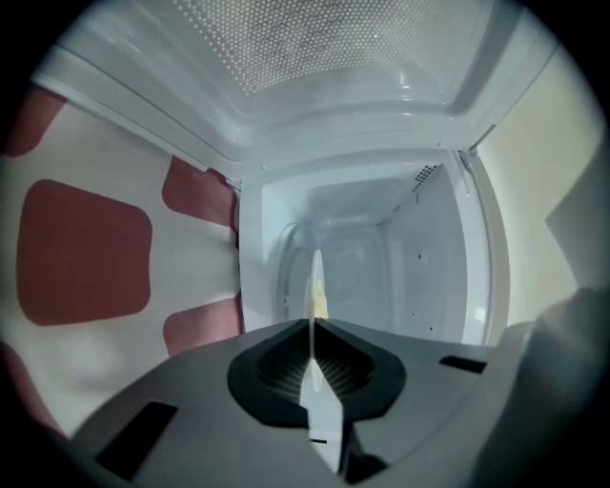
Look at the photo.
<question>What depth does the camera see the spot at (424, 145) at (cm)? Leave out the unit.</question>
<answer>8.3</answer>
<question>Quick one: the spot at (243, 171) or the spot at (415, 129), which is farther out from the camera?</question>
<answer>spot at (243, 171)</answer>
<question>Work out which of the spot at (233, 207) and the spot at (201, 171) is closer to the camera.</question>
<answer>spot at (201, 171)</answer>
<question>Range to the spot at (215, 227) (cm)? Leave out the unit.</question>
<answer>12.6</answer>
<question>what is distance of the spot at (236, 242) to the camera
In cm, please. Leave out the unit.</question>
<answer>15.1</answer>
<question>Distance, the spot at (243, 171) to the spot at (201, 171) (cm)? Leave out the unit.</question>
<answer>3.9</answer>
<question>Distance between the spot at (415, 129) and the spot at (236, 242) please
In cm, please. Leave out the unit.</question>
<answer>19.2</answer>
